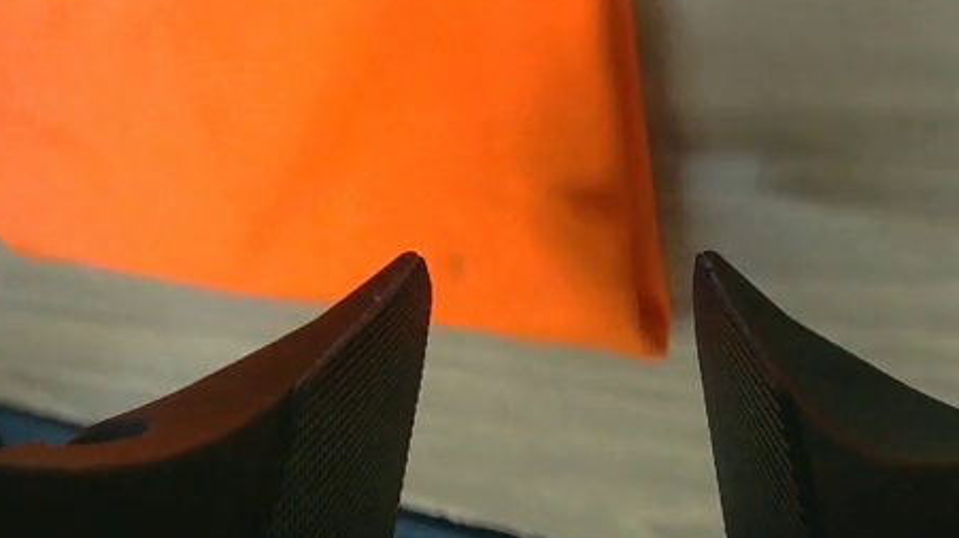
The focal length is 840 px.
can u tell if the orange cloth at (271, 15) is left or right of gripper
left
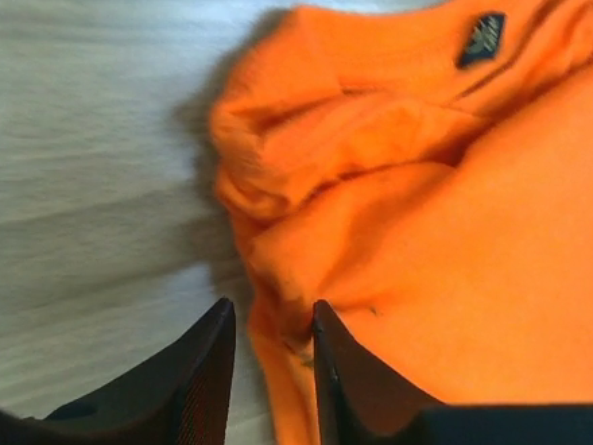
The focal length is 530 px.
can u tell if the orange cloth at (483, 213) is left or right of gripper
right
